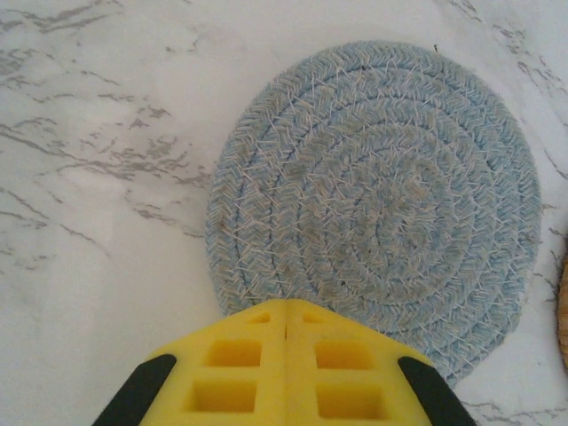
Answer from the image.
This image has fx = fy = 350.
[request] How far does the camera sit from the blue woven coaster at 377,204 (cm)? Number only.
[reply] 10.0
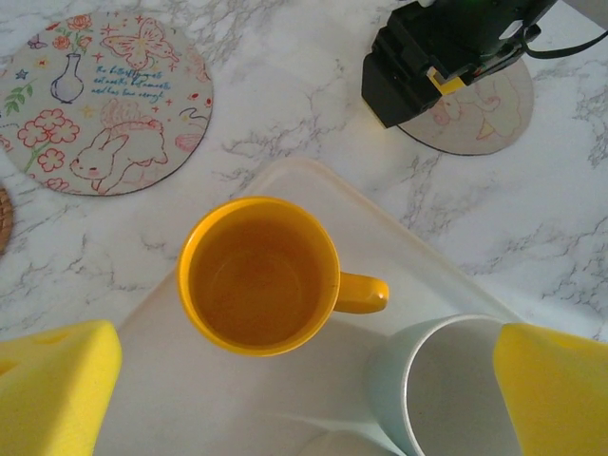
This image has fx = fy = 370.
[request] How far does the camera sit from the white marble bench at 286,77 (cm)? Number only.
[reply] 34.5
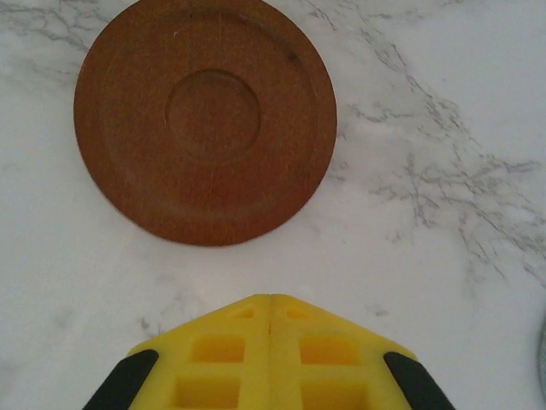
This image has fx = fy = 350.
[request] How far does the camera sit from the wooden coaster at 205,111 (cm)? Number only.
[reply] 15.1
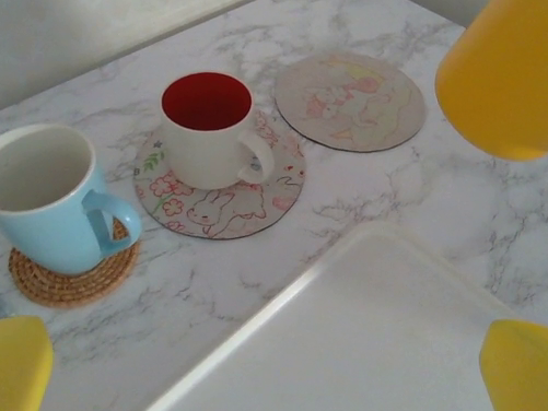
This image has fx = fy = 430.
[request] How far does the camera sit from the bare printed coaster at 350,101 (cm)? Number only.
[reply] 51.1
